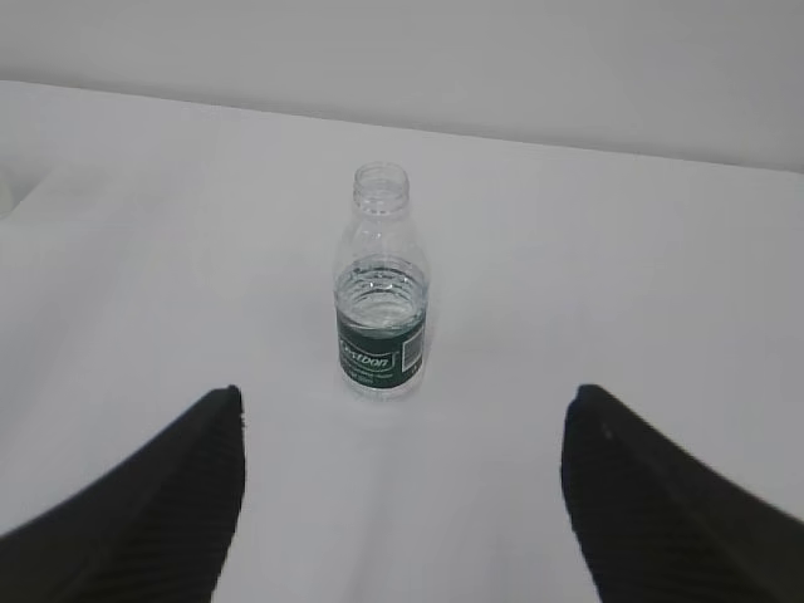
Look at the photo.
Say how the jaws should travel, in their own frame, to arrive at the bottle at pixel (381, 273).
left: 0.6 centimeters, down: 6.8 centimeters and forward: 21.8 centimeters
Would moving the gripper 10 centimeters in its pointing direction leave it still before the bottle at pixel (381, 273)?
yep
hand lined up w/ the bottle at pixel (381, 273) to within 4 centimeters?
nope
